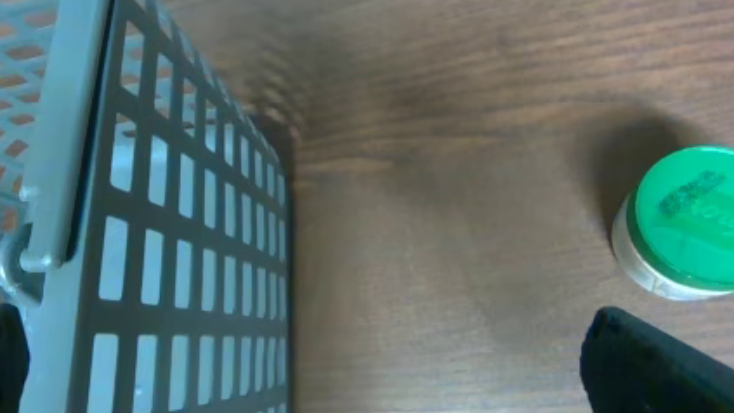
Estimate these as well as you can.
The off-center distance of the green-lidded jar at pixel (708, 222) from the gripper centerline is 18.4 cm to the right.
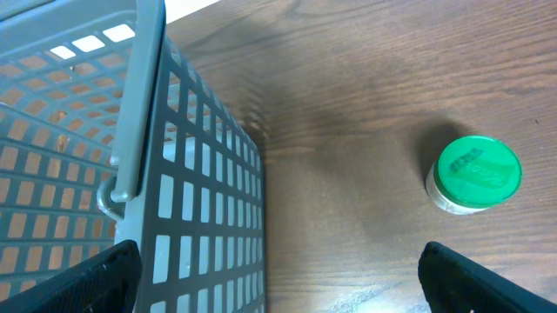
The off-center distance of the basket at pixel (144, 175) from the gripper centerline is 6.4 cm to the left.
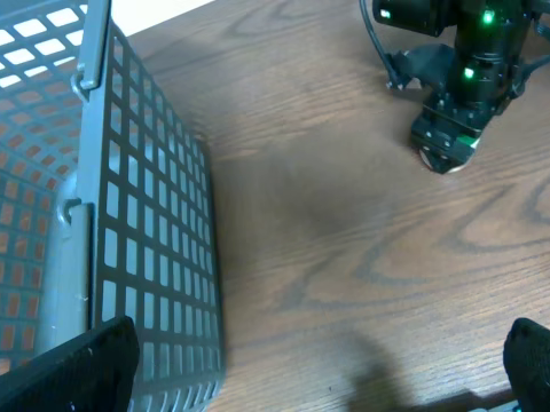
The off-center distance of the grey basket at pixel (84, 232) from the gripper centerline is 13.1 cm to the left.
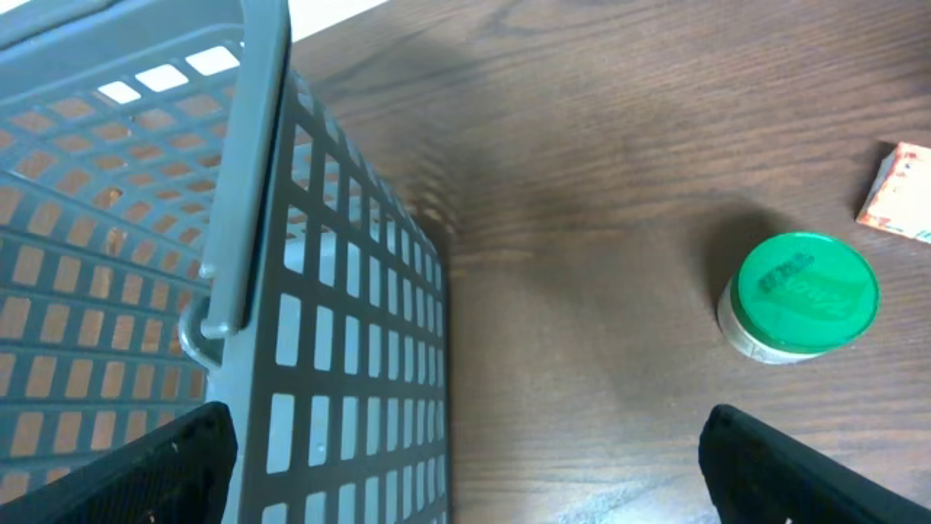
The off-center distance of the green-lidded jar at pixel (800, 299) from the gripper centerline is 17.9 cm to the right.
